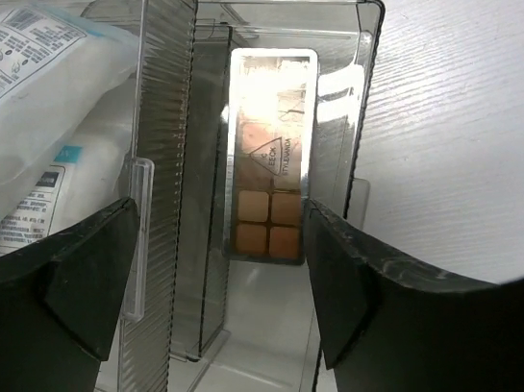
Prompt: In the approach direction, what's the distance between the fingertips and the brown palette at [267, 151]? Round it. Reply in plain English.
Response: The approach-axis offset between the TCP and the brown palette at [267, 151] is 3 inches.

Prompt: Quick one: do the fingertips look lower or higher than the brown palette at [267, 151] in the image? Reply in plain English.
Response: The fingertips are lower in the image.

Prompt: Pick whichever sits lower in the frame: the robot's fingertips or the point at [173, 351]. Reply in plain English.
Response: In the frame, the point at [173, 351] appears lower than the robot's fingertips.

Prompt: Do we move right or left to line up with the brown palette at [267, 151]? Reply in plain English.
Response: Relative to my fingers, the brown palette at [267, 151] is on my right.

